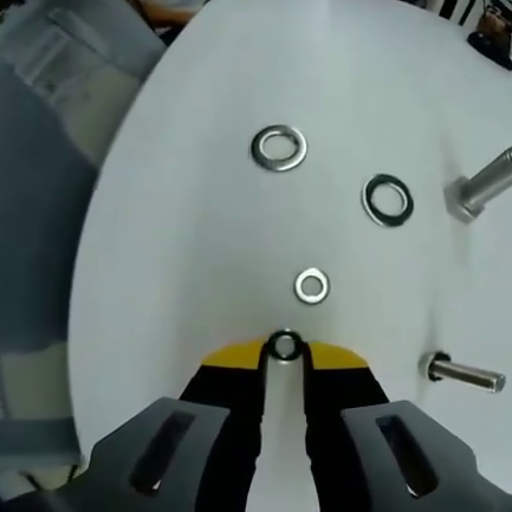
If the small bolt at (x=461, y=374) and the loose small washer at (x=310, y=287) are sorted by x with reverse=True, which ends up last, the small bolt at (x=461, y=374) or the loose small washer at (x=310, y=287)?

The loose small washer.

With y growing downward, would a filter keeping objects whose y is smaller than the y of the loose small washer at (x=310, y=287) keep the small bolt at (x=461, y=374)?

No.

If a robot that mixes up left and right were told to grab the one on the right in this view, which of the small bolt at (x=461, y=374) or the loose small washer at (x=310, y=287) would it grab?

The loose small washer.

